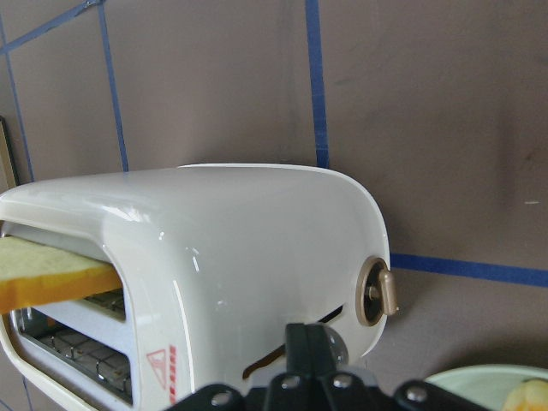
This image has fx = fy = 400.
the surface at (337, 137) to the surface at (40, 85) dist: 42.5 centimeters
the surface at (524, 263) depth from viewpoint: 22.0 centimeters
more remote of the beige knob and the surface at (132, 200): The beige knob
